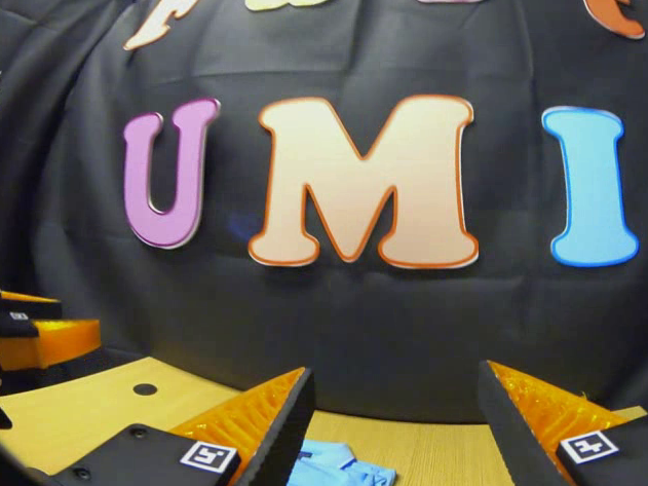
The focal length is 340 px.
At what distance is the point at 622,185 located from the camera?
361mm

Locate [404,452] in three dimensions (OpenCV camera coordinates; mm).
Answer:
(97, 366, 396)

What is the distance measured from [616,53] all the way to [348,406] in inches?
37.44

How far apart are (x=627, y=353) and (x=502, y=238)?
337 mm

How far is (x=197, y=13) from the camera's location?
0.56m

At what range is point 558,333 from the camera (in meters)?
0.38

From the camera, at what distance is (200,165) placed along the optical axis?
54.5cm

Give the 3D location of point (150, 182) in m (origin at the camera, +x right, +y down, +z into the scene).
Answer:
(-0.339, -0.121, 0.557)

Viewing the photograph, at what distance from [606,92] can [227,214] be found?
2.418ft

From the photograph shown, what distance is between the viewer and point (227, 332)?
579 millimetres

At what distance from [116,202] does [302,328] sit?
17.51 inches

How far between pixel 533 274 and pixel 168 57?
84.4 cm

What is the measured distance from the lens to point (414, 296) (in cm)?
45.5

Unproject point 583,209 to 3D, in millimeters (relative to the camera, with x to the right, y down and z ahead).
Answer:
(389, -55, 382)

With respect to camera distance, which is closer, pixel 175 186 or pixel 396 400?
pixel 396 400

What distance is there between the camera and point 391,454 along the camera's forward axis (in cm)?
39.4

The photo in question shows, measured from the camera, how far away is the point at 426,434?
1.442 ft

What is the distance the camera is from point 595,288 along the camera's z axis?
364mm

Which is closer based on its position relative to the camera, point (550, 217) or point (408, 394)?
point (550, 217)

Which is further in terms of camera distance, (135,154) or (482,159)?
(135,154)

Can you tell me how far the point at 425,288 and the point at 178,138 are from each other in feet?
1.73
